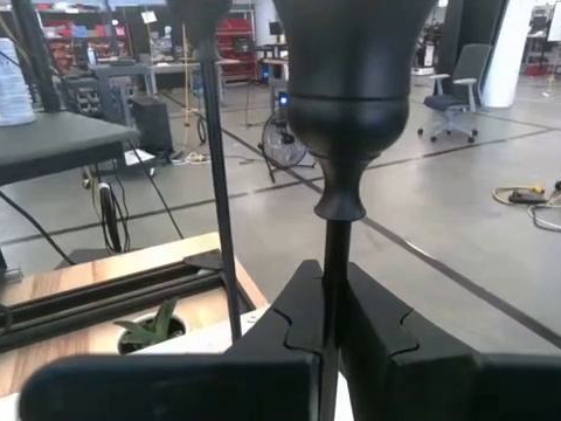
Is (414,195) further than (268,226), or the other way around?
(414,195)

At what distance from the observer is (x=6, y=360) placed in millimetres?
468

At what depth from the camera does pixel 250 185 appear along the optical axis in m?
3.073

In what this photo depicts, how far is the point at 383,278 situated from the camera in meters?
1.849

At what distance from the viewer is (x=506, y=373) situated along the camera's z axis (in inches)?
1.36

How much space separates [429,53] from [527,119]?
139.6 cm

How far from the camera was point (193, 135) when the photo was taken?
14.187ft

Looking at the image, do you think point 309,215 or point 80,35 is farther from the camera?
point 80,35

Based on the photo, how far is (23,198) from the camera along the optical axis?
2.978 m

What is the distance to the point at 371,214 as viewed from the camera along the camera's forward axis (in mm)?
2471

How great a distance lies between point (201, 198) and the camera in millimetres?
2887

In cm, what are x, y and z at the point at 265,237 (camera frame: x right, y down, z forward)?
(-8.4, 16.4, 227.9)

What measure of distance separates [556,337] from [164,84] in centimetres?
487.7

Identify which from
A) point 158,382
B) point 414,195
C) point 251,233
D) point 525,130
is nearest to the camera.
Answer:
point 158,382

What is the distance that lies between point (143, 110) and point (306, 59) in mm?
3863

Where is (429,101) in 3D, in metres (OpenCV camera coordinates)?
(1.563, -1.144, 3.920)

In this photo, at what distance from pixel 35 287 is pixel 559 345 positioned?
168.7cm
